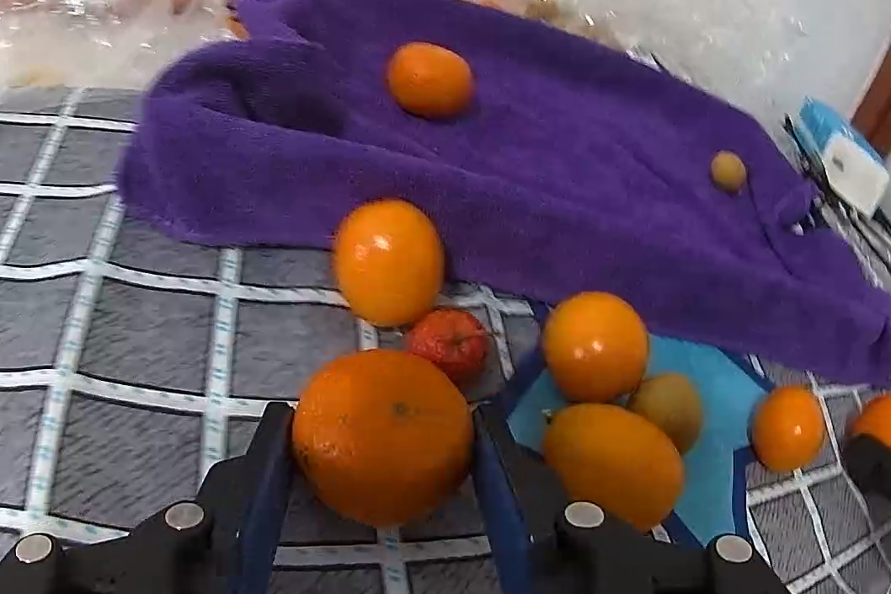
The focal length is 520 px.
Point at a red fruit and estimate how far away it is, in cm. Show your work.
Location: (449, 337)
Opposite edges: (420, 320), (485, 363)
Size in pixels = sqrt((485 - 420)^2 + (363 - 320)^2) = 78 px
Actual size ≈ 2.1 cm
Depth = focal length * actual size / size in pixels = 520 * 2.1 / 78 = 14.0 cm
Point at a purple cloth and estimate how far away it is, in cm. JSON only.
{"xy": [570, 181], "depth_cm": 22.1}
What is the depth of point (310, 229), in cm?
15.9
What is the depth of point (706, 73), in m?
0.372
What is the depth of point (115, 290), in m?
0.140
